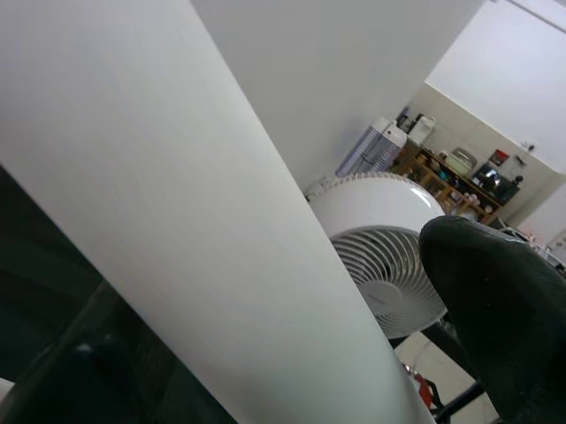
### please estimate depth for the spot at (332, 312)
Roughly is fine.
0.06 meters

### Determine the distance from the spot at (477, 225) to the spot at (512, 392). Roughly is fine.
0.03 meters

### Which has the larger distance to the camera, the spot at (169, 275) or the spot at (477, 225)?
The spot at (477, 225)

### Depth check: which is nearer the camera, the spot at (466, 288) or the spot at (431, 32)?
The spot at (466, 288)

### I'd like to know the distance between the spot at (169, 275) and the spot at (431, 32). Roughly is fine.
1.01 meters

### How far from the camera would you say the spot at (246, 109) is? Roughly is fine.
0.06 meters

### The spot at (512, 392) — depth? Roughly is fine.
0.06 meters

### how far away is the spot at (246, 109) from the spot at (466, 288)
Roughly is fine.
0.06 meters

